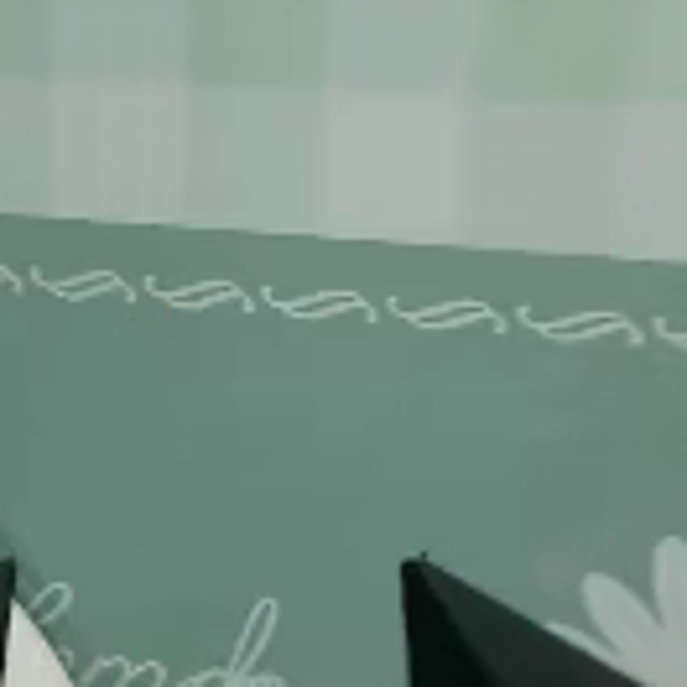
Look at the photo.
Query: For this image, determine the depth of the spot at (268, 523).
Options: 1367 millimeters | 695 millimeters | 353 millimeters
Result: 353 millimeters
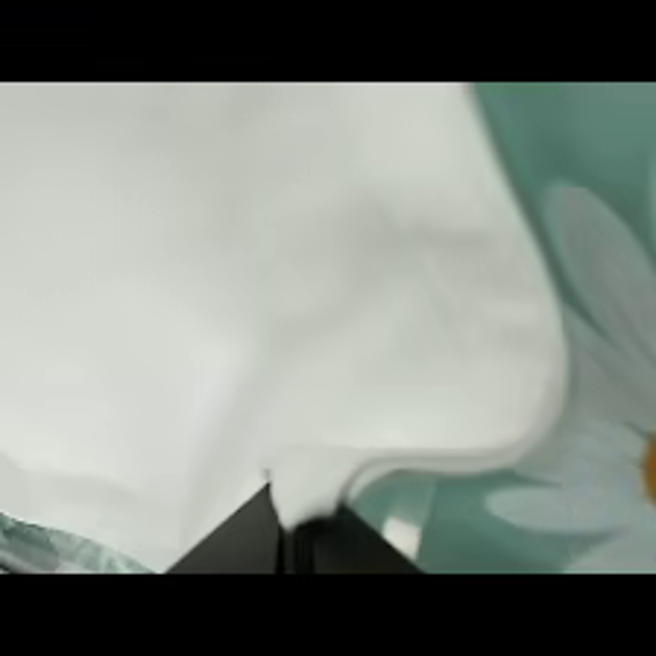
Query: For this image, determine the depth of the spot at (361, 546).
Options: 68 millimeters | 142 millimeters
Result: 142 millimeters
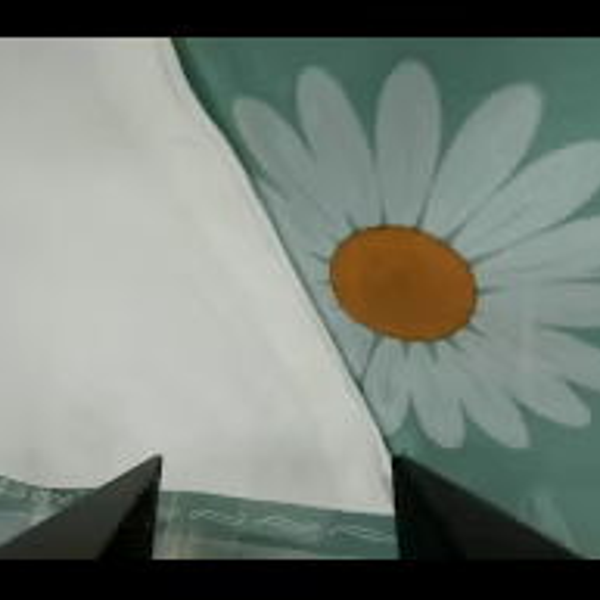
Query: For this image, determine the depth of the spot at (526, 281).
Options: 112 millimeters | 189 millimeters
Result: 189 millimeters
